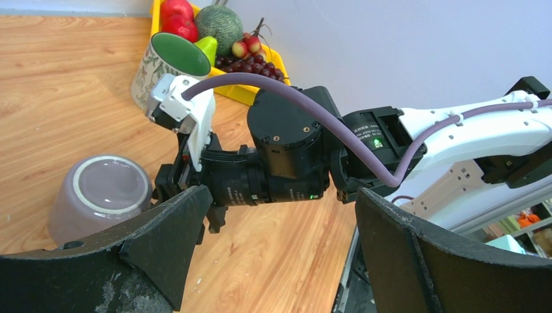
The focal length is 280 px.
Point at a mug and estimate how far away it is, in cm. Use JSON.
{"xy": [169, 48], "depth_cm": 47.2}
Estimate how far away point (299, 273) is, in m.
0.490
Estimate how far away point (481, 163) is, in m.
0.395
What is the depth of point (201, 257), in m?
0.398
